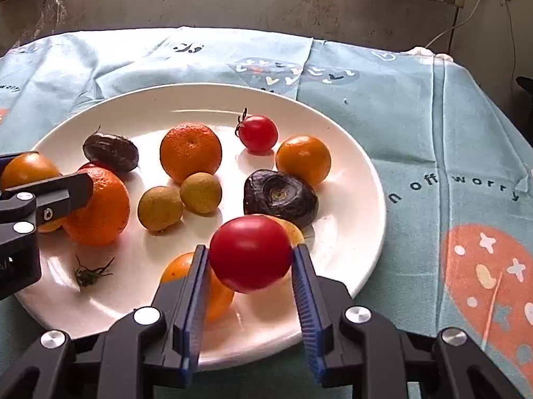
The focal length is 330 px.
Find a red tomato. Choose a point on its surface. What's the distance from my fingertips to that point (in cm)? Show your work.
Where the fingertips would meet: pixel (256, 261), depth ≈ 12.9 cm
Red tomato: pixel (250, 253), depth ≈ 11.0 cm
Forward = object depth − fingertip depth = 11.0 − 12.9 = -1.9 cm
Right of the fingertips ≈ -0.2 cm
Down from the fingertips ≈ -0.9 cm
Distance = √(forward² + right² + down²) = √((-1.9)² + (-0.2)² + (-0.9)²) = 2.1 cm
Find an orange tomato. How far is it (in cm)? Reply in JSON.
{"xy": [29, 169], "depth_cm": 13.5}
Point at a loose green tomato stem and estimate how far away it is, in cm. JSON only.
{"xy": [92, 274], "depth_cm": 16.3}
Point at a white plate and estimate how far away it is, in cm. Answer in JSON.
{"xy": [357, 166], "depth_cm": 22.3}
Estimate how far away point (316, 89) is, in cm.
33.1
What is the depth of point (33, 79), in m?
0.357
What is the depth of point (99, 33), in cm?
57.1
